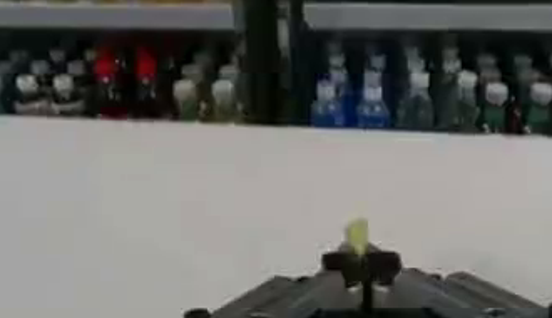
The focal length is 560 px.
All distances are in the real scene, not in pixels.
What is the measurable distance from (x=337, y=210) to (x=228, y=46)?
85.1 centimetres

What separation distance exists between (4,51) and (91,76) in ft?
0.790

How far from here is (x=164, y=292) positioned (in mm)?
303

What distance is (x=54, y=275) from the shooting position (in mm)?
319

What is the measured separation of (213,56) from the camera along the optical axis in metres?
1.120

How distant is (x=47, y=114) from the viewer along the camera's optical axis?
3.508ft

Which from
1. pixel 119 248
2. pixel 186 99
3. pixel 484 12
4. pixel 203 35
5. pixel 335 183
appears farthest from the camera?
pixel 203 35

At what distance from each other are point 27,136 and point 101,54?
2.188ft

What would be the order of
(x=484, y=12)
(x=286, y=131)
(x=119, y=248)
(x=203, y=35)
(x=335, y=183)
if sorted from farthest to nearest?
(x=203, y=35) > (x=484, y=12) > (x=286, y=131) > (x=335, y=183) > (x=119, y=248)

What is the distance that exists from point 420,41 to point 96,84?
0.622 m

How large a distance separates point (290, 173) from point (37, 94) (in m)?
0.825

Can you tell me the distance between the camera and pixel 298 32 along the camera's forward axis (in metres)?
0.878

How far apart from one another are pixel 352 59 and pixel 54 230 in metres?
0.833

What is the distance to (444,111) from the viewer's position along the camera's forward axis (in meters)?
0.964

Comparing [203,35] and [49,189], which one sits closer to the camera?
[49,189]

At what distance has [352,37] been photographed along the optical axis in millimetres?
1113

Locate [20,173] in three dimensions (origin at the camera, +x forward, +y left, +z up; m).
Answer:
(0.407, 0.174, -0.009)

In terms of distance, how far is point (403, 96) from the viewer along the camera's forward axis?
969 millimetres

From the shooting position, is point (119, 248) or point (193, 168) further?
point (193, 168)

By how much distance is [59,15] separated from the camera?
0.954 m

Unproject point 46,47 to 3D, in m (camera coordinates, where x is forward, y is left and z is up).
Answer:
(1.203, 0.469, 0.230)

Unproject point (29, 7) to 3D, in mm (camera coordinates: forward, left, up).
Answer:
(953, 399, 248)
